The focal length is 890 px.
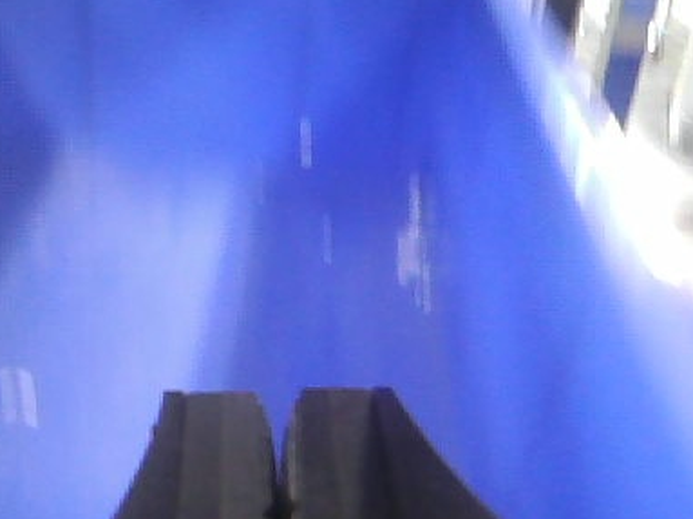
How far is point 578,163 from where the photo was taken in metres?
0.306

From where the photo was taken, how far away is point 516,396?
13.99 inches

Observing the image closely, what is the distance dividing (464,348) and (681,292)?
7.74 inches

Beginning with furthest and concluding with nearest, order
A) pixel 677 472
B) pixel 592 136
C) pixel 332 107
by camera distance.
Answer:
pixel 332 107 → pixel 592 136 → pixel 677 472

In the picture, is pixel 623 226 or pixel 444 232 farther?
pixel 444 232

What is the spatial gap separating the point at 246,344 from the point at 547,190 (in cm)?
19.0

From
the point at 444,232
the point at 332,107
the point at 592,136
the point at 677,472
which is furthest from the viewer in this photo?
the point at 332,107

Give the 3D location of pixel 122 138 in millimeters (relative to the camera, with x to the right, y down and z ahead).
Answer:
(-148, -80, 582)

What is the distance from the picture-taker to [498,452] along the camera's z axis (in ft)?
1.213

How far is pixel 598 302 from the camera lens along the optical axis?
271 millimetres

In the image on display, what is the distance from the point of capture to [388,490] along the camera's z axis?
9.3cm

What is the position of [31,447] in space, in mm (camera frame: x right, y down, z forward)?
(-136, 81, 386)

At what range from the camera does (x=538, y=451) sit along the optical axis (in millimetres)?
323

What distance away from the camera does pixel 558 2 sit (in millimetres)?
867

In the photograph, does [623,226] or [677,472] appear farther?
[623,226]

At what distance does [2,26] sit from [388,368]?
1.047 ft

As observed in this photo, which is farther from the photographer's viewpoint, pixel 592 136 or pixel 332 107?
pixel 332 107

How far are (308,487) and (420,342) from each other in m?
0.384

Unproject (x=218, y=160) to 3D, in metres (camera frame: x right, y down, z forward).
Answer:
(-0.085, -0.066, 0.590)

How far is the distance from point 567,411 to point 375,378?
0.167 metres

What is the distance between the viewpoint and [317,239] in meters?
0.541

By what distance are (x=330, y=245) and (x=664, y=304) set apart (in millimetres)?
309

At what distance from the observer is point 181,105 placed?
57.0 centimetres
